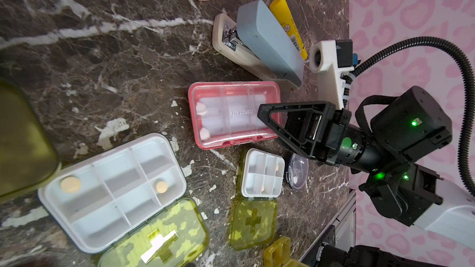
The real width of the white tray at (116, 200) is roughly 6 cm.
